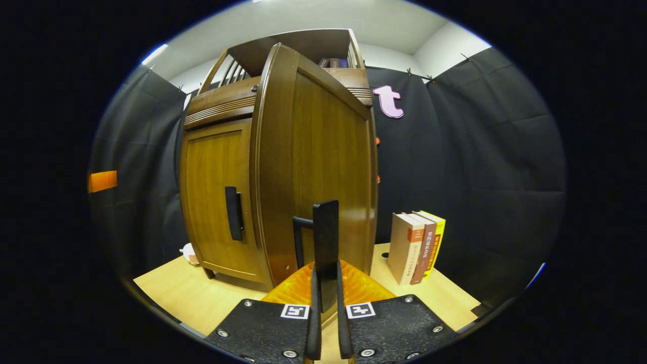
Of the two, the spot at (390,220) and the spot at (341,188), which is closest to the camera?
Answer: the spot at (341,188)
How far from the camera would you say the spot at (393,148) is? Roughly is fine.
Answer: 0.91 m
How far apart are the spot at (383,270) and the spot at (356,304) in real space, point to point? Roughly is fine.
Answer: 0.68 m
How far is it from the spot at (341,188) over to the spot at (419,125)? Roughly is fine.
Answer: 1.00 m
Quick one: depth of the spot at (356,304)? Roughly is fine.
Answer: 0.07 m
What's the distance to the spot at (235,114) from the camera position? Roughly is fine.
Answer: 0.34 m
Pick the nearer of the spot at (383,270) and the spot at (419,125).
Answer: the spot at (383,270)
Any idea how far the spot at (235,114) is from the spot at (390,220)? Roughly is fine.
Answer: 0.99 m
